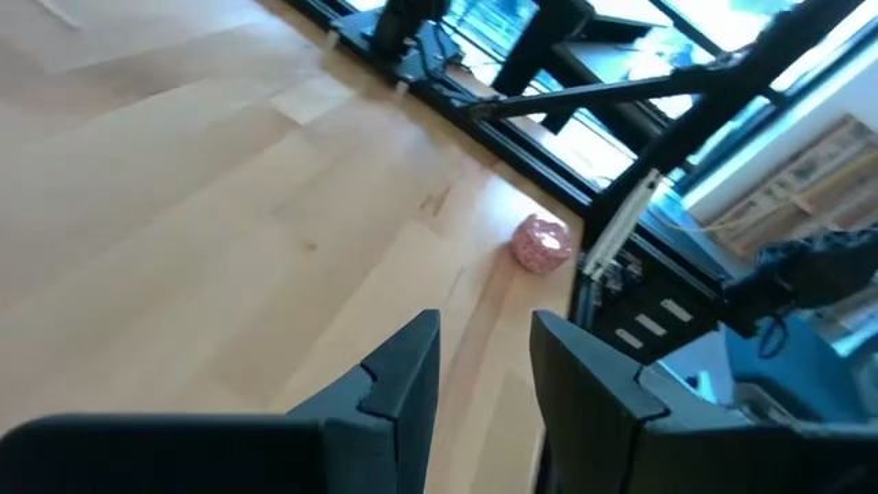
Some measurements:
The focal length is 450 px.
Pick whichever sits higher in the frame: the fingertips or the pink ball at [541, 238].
the pink ball at [541, 238]

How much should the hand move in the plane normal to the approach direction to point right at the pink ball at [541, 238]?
right: 9.1 cm, down: 9.0 cm

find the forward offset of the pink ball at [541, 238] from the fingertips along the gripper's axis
34.5 cm

